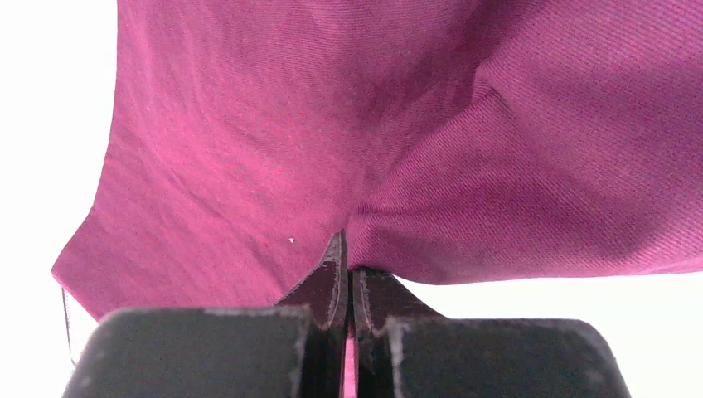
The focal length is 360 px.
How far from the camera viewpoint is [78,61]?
0.828 ft

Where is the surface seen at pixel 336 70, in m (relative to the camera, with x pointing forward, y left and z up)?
(0.138, 0.007, 0.050)

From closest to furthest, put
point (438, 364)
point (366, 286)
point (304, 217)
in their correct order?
1. point (438, 364)
2. point (366, 286)
3. point (304, 217)

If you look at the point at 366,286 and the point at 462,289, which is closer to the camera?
the point at 366,286

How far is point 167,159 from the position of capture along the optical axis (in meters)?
0.229

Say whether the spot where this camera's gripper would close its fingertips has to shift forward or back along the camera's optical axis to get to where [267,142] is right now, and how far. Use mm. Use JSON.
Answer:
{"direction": "forward", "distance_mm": 25}

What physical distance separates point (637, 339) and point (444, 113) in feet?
0.357

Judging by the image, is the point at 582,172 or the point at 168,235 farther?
the point at 168,235

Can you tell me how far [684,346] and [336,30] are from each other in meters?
0.164

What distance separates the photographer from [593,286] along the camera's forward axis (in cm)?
13.0

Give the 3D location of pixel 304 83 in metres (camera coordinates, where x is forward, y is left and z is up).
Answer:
(0.149, 0.021, 0.048)

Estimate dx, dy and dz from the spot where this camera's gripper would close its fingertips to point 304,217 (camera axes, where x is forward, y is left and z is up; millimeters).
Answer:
(40, 25, 7)

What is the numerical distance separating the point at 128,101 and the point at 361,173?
17.2 centimetres

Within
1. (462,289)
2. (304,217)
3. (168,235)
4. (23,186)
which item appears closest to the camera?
(462,289)

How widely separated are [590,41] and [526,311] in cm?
10.5

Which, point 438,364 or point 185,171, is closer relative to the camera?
point 438,364

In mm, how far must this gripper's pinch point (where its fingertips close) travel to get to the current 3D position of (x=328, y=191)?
33

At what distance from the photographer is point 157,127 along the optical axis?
0.721 feet

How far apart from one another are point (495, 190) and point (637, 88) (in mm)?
41

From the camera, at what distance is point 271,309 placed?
0.113 feet

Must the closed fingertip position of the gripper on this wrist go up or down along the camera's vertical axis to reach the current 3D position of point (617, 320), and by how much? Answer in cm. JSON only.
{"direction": "down", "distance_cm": 2.8}

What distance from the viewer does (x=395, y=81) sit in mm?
131

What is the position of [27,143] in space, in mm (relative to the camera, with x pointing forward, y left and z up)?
(313, 289, 50)

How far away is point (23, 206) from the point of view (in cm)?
35.9

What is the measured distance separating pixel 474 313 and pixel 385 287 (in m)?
0.087

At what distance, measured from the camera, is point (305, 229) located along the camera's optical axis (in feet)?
0.635

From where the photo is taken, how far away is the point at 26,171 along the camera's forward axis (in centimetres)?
33.1
